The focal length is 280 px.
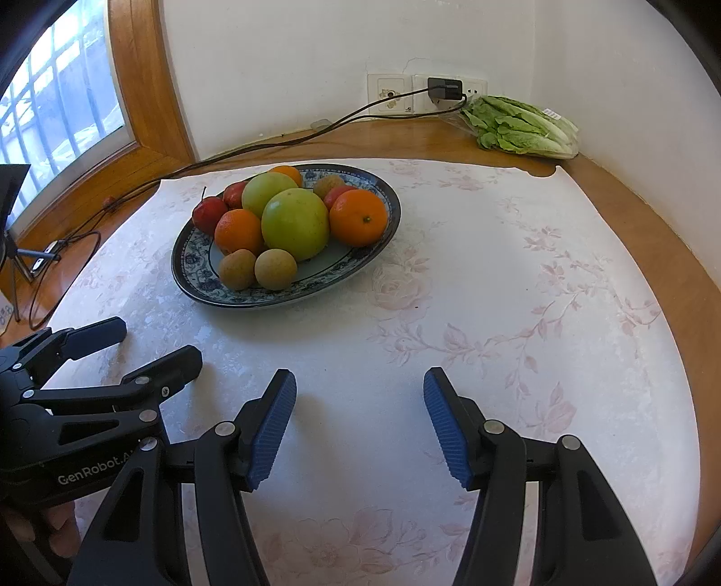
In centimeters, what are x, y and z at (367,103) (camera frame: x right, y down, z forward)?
(1.2, -37.0, 42.1)

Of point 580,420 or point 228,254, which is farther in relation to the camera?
point 228,254

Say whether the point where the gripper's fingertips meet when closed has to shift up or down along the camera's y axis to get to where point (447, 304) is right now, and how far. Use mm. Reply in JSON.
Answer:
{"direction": "up", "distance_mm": 36}

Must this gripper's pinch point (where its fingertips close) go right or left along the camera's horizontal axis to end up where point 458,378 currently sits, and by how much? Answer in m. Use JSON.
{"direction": "right", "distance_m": 0.046}

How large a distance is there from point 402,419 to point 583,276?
0.546ft

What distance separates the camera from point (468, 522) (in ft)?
0.268

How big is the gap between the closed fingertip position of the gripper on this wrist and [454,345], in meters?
0.050

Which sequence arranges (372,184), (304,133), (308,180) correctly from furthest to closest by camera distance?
1. (304,133)
2. (308,180)
3. (372,184)

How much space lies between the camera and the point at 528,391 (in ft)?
0.380

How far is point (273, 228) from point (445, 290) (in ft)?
0.356

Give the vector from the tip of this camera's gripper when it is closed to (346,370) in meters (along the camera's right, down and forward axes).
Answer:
(-0.009, -0.004, 0.004)

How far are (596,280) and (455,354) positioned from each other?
13.5cm

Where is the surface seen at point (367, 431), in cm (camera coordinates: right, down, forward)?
(0.3, 5.6, 11.4)

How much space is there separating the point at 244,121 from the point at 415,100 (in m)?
0.321

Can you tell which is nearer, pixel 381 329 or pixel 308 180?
pixel 381 329

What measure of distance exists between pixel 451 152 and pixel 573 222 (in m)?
0.195

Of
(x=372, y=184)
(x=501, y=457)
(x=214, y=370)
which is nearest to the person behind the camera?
(x=501, y=457)

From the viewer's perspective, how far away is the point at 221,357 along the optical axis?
140mm

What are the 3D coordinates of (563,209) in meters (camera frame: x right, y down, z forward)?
(0.202, -0.093, 0.212)

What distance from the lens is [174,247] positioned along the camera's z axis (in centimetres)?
17.8

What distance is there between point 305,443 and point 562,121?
0.558 metres

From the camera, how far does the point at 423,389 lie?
0.408 feet

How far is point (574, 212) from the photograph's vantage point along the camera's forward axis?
20.8 cm

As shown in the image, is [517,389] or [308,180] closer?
[517,389]

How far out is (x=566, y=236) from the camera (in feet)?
0.606

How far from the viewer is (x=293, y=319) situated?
15.5 centimetres

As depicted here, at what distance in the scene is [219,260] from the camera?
0.185m
